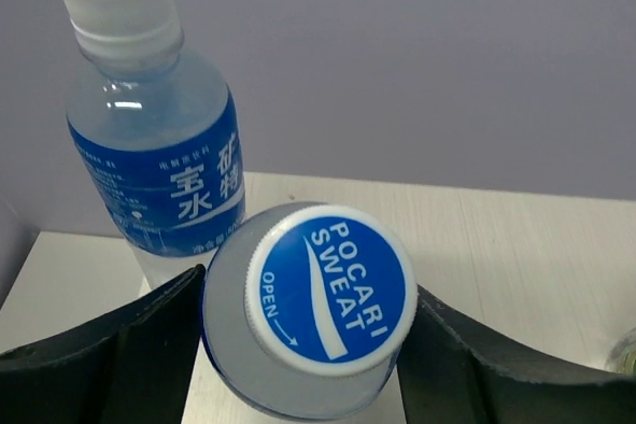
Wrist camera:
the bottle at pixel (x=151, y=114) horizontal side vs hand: left
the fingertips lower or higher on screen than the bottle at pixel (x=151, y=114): lower
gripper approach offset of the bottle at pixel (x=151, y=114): 4 cm
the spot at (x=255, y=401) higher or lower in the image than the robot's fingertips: lower
